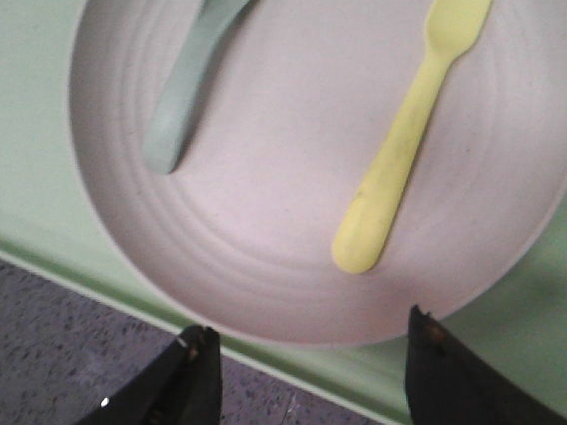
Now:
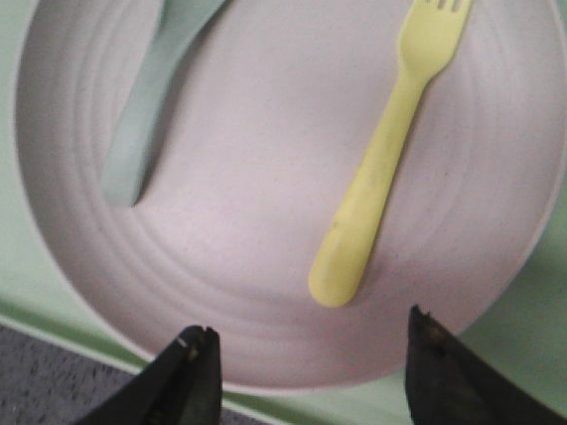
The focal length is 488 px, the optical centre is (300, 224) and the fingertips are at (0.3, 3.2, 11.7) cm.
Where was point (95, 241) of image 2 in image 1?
[135, 203]
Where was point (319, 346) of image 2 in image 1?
[339, 307]
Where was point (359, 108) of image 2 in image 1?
[386, 85]
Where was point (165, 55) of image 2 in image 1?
[207, 31]
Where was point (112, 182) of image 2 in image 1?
[153, 148]
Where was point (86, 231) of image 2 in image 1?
[127, 193]
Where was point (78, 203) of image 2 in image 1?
[121, 167]
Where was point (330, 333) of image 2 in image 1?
[350, 296]
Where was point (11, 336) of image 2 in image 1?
[51, 290]
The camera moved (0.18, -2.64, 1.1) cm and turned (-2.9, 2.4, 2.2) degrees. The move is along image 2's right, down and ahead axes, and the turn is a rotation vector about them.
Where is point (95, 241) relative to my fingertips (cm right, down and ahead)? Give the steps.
Same point in image 1: (135, 203)
Lens distortion: small
Without the rotation = (135, 203) rotated by (2.9, -2.4, -2.2) degrees = (110, 185)
Shift in y = 185 − 241 = -56 px
Pixels from centre = 185 − 224 = -39 px
Depth = (focal length × move down − pixels from centre × move ahead) ÷ shift = (488 × (-2.64) − (-39) × 1.1) ÷ (-56) = (-1288.32 − (-42.9)) ÷ (-56) = -1245.42 ÷ (-56) = 22.2 cm
Right of the camera = (x − centre x) × depth ÷ focal length = (95 − 300) × 22.2 ÷ 488 = -9.3 cm
Down from the camera = (y − centre y) × depth ÷ focal length = (241 − 224) × 22.2 ÷ 488 = 0.8 cm
From the fingertips = (right, down, depth) − fingertips = (-9.3, 0.8, 22.2) − (0.3, 3.2, 11.7) = (-9.6, -2.4, 10.5) cm
If I closed now, would that point be between the fingertips? no
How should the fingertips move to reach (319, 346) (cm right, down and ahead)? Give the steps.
Same point in image 1: (339, 307)
Lens distortion: small
Without the rotation = (339, 307) rotated by (2.9, -2.4, -2.2) degrees = (321, 280)
Shift in y = 280 − 346 = -66 px
Pixels from centre = 280 − 224 = 56 px
Depth = (focal length × move down − pixels from centre × move ahead) ÷ shift = (488 × (-2.64) − 56 × 1.1) ÷ (-66) = (-1288.32 − 61.6) ÷ (-66) = -1349.92 ÷ (-66) = 20.5 cm
Right of the camera = (x − centre x) × depth ÷ focal length = (319 − 300) × 20.5 ÷ 488 = 0.8 cm
Down from the camera = (y − centre y) × depth ÷ focal length = (346 − 224) × 20.5 ÷ 488 = 5.1 cm
From the fingertips = (right, down, depth) − fingertips = (0.8, 5.1, 20.5) − (0.3, 3.2, 11.7) = (0.5, 1.9, 8.8) cm
If I closed now, would that point be between the fingertips? no
